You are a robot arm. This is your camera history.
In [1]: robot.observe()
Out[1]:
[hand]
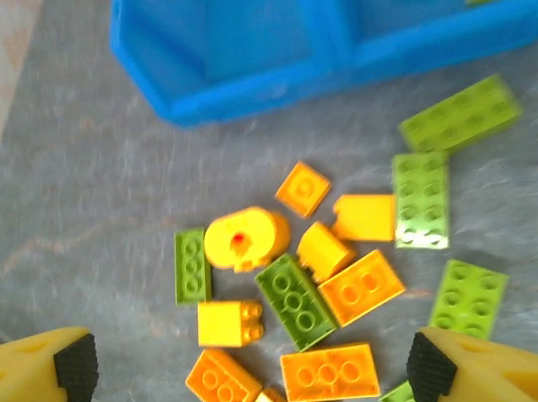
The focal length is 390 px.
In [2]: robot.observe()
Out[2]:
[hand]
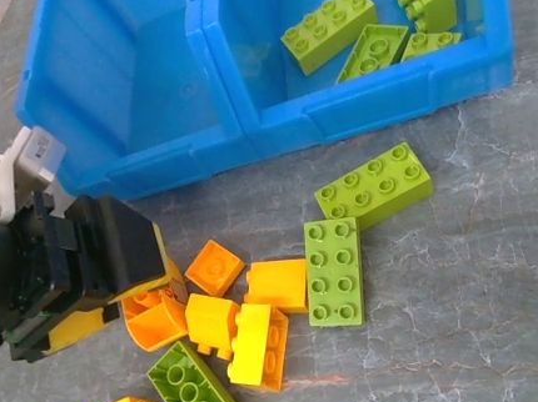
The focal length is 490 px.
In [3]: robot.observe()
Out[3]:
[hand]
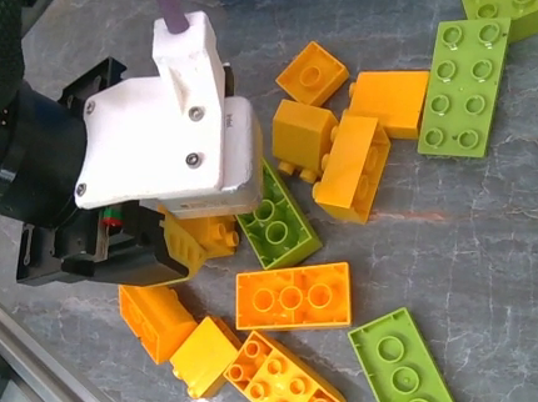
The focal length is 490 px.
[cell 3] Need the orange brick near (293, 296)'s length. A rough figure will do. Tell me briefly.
Approximately 0.06 meters.
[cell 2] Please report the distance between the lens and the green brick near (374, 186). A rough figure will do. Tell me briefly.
Close to 0.30 meters.
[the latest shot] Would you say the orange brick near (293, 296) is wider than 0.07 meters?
Nope.
